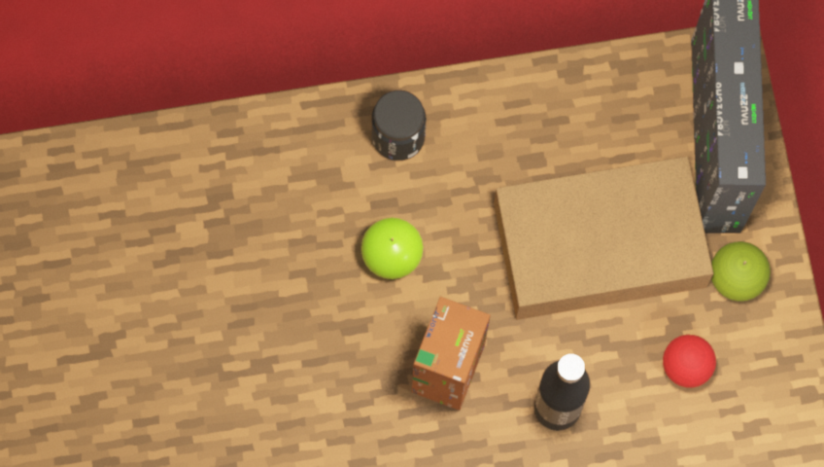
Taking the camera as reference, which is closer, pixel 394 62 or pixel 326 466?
pixel 326 466

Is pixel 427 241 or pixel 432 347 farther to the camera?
pixel 427 241

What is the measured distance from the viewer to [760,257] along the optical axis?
315.5cm

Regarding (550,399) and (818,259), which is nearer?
(550,399)

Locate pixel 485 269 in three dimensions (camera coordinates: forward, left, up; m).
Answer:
(3.211, -0.093, -0.046)

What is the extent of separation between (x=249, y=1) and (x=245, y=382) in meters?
1.277

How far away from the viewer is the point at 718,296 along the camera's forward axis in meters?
3.206

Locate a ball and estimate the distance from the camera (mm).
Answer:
[689,361], 3115 mm

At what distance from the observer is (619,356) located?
3.183 meters

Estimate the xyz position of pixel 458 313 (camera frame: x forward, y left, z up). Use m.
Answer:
(3.026, -0.055, -0.096)

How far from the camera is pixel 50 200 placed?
3.227 m

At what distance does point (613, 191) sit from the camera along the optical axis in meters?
3.166

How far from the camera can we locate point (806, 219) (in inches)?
165.82

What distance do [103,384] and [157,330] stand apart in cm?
9.6

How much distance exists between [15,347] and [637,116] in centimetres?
85.0

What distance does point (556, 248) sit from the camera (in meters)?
3.145

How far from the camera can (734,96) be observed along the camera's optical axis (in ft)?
9.997

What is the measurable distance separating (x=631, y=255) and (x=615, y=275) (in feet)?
0.108

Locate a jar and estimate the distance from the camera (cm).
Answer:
(398, 125), 316.0 cm
